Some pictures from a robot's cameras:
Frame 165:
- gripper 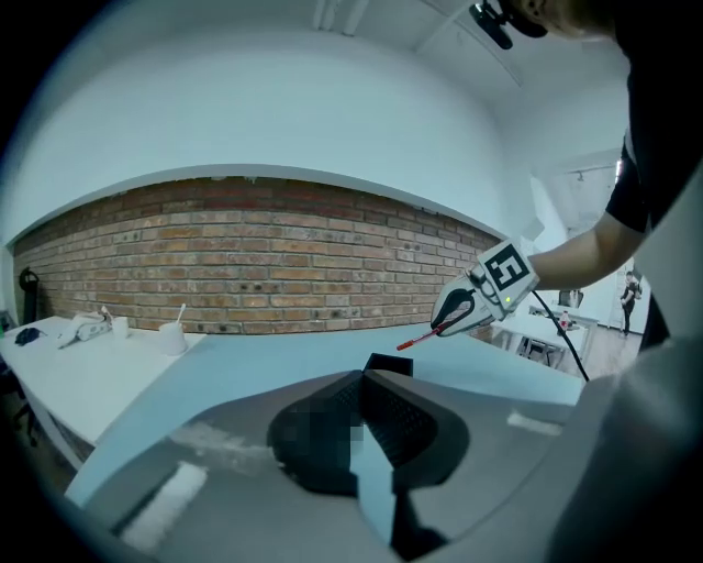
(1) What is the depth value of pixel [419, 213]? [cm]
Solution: Estimated at 84.0 cm.
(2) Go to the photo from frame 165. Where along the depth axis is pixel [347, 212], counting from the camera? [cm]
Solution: Pixel [347, 212] sits about 71.3 cm away.
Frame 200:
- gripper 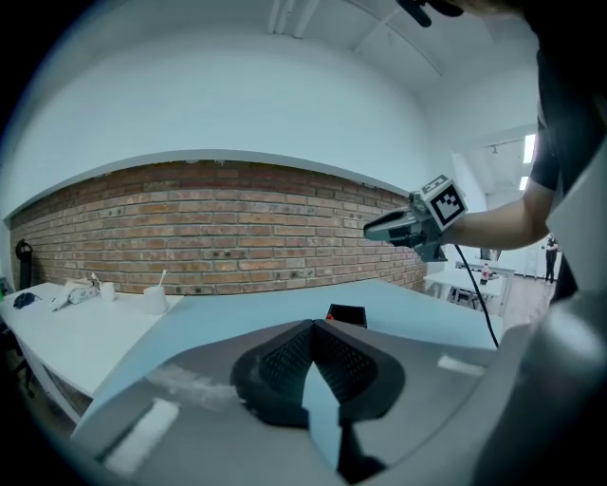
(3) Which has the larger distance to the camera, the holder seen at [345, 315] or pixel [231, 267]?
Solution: Pixel [231, 267] is further.
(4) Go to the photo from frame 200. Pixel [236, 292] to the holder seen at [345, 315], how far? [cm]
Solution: 55.3 cm or so.
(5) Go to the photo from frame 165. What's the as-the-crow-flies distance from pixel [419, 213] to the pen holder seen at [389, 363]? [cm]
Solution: Roughly 81.2 cm.
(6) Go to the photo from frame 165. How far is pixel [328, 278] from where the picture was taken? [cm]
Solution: About 71.6 cm.
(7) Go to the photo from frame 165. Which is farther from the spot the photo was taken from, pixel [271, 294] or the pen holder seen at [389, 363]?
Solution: It's pixel [271, 294].
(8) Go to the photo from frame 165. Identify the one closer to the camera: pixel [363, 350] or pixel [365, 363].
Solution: Pixel [365, 363] is closer to the camera.
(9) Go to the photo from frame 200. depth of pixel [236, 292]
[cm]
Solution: About 65.5 cm.
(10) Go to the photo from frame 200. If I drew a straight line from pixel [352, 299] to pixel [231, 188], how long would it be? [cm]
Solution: approx 78.1 cm
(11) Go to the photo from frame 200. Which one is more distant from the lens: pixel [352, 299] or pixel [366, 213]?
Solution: My answer is pixel [366, 213].
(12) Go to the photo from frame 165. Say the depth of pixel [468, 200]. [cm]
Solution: 79.6 cm from the camera.
